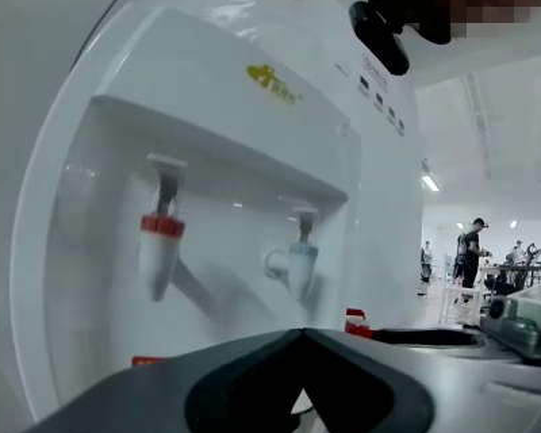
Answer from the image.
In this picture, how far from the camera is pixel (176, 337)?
The camera is 0.146 m from pixel (176, 337).
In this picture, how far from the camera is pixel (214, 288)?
The camera is 0.169 m from pixel (214, 288).
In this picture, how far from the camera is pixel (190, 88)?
The camera is 0.135 m from pixel (190, 88).
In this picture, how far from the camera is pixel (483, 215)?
The camera is 3.317 m from pixel (483, 215).
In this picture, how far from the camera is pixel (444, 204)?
The camera is 4.078 m from pixel (444, 204).
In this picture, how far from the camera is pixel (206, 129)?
The camera is 0.141 m from pixel (206, 129).
